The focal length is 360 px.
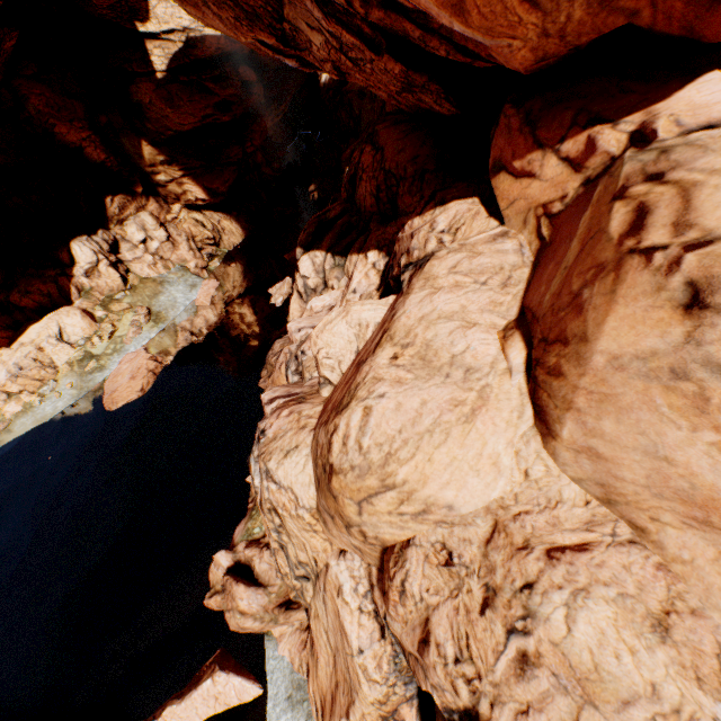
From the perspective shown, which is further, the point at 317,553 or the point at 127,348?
the point at 127,348

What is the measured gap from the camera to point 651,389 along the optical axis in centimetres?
446

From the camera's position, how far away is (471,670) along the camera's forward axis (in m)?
4.49

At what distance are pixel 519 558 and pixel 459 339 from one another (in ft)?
12.3

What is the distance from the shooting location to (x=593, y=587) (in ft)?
14.3

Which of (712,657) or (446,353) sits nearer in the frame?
(712,657)

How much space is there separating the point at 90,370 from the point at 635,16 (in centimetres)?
3174

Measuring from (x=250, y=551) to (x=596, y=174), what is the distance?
14683mm

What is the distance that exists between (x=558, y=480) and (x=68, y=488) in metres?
23.5

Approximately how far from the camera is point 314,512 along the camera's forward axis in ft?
26.5

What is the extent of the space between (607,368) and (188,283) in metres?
33.0

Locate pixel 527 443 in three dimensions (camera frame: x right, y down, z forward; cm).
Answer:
(274, 135, 589)

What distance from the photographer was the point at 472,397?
6309 mm

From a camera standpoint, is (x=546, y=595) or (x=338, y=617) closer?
(x=546, y=595)

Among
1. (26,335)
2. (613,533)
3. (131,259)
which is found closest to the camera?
(613,533)

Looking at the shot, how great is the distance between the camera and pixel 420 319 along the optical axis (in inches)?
295

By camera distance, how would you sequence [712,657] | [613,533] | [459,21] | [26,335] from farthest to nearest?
1. [26,335]
2. [459,21]
3. [613,533]
4. [712,657]

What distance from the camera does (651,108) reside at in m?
6.36

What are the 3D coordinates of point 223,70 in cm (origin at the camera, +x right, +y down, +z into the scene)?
(-1109, -2350, 2920)

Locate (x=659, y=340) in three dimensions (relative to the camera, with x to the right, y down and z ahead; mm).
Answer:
(3630, -239, 4375)

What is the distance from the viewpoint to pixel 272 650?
38.5ft

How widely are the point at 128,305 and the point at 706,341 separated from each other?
3359 centimetres

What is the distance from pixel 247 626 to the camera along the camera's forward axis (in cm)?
1170
